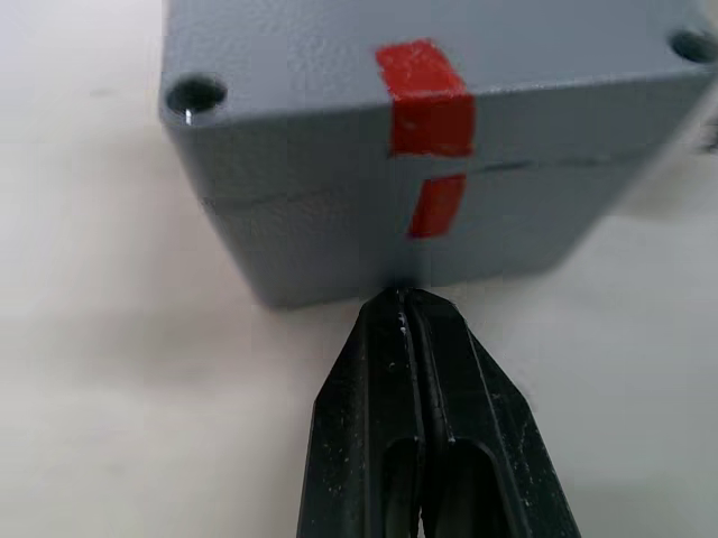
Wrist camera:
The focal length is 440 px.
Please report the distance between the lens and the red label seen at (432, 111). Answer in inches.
It's about 2 inches away.

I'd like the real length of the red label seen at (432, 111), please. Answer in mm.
I make the red label seen at (432, 111) about 16 millimetres.

